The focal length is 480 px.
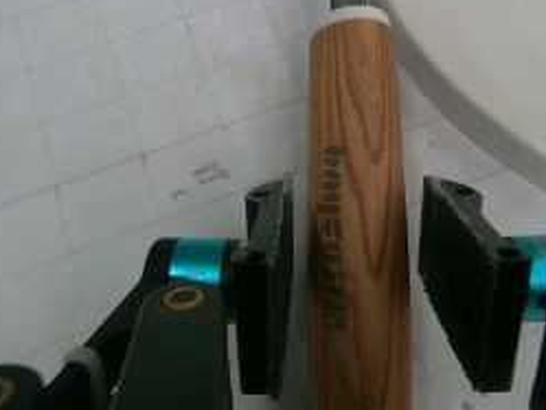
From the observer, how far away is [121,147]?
0.432ft

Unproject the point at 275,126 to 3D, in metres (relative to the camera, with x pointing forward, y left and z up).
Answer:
(0.129, -0.001, 0.021)

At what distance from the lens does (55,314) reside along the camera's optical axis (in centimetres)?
11.9

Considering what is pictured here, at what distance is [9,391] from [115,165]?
0.274 ft

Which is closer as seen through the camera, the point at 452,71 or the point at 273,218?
the point at 273,218

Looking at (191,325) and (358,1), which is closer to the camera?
(191,325)

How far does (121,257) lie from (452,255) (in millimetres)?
81

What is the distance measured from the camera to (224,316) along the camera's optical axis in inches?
2.51

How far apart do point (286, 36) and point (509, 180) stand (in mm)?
74

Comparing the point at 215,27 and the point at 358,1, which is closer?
the point at 358,1

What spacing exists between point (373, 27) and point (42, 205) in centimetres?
9.4

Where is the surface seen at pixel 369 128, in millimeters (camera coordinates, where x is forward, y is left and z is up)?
(86, -18, 14)

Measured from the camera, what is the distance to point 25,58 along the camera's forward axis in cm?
14.4

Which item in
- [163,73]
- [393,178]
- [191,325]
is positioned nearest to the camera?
[191,325]

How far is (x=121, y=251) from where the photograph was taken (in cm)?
12.3

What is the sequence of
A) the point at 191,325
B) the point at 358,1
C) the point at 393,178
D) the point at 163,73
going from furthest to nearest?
1. the point at 163,73
2. the point at 358,1
3. the point at 393,178
4. the point at 191,325

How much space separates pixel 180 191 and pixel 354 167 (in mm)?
57

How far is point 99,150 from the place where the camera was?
0.434ft

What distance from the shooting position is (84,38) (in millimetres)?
144

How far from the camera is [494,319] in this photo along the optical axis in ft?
0.213

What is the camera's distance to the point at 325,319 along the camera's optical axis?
0.080m

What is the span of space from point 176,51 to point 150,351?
0.104 metres

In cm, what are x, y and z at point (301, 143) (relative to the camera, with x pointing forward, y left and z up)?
(12.7, -0.8, 1.6)
